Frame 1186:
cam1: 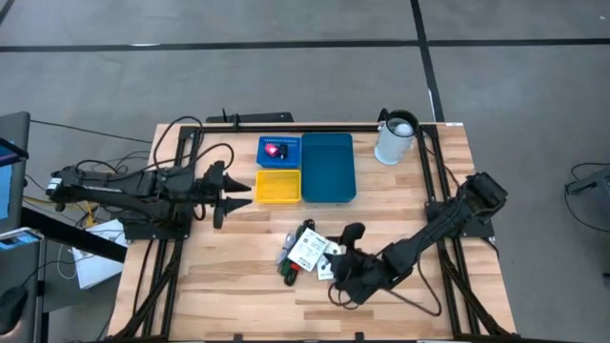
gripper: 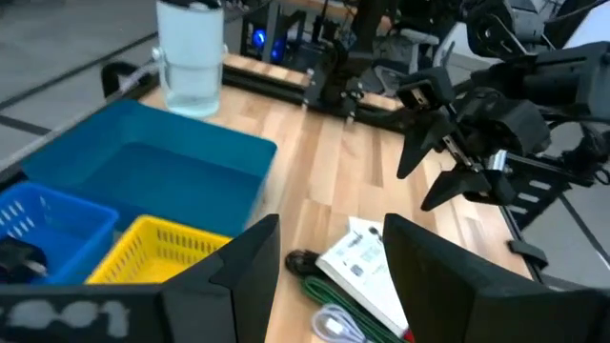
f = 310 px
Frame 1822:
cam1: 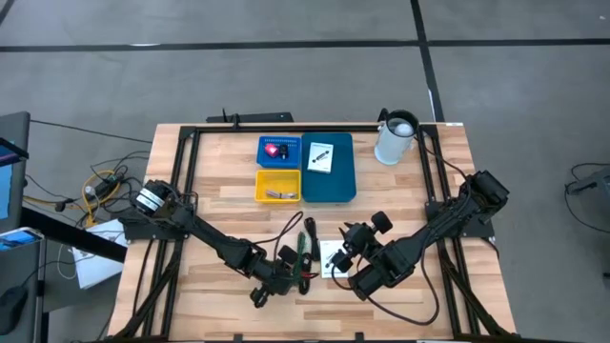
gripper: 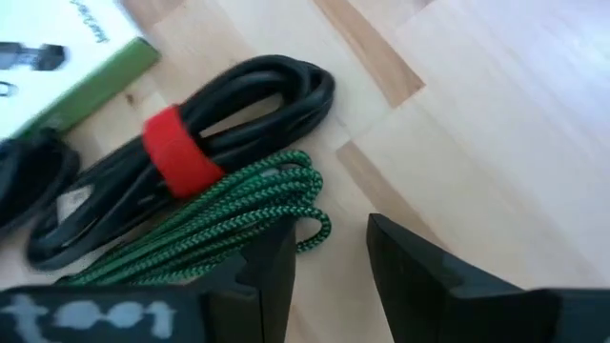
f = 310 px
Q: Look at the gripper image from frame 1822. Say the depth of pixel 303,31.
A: 127 mm
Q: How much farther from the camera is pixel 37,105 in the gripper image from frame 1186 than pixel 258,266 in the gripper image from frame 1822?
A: 1761 mm
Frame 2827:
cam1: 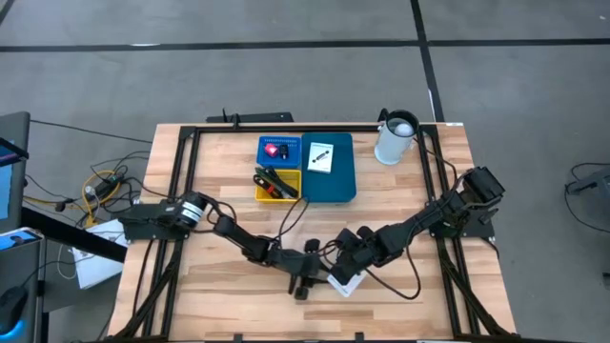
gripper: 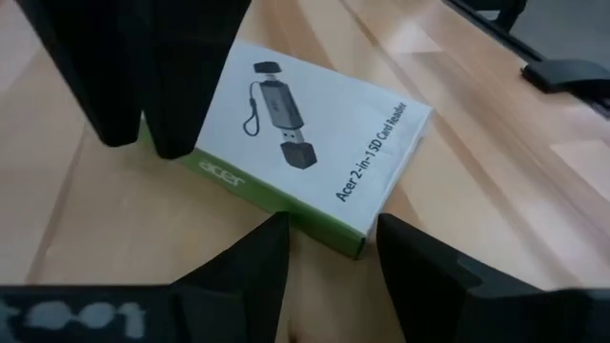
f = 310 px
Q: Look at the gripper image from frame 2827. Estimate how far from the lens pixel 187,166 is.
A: 135 mm
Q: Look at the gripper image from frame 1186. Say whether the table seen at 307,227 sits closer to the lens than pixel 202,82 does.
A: yep
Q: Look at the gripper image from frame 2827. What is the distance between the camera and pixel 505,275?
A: 62 mm
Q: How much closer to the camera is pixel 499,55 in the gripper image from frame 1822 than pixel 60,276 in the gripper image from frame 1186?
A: 149 mm
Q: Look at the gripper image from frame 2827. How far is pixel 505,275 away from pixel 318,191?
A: 61 mm
